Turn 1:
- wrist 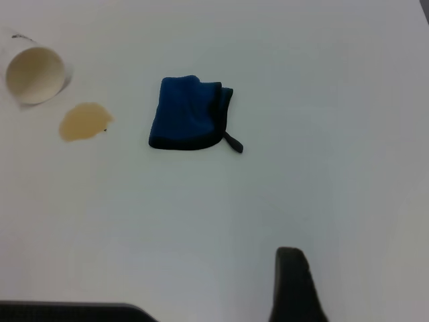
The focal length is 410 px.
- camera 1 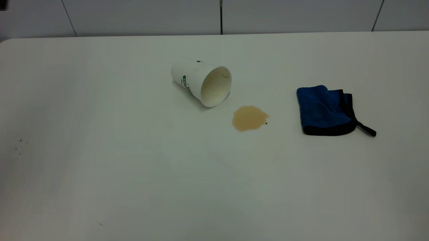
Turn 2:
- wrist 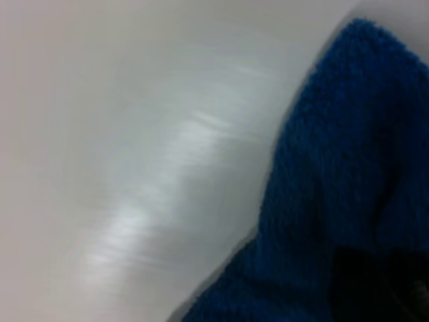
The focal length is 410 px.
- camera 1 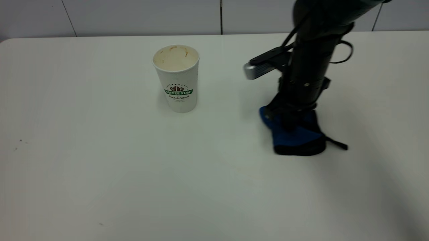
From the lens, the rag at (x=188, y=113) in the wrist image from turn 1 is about 59 centimeters away.
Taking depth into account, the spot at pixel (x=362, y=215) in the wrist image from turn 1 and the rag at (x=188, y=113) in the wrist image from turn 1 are 27 centimeters apart.
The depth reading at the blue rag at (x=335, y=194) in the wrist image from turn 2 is 12 centimeters.
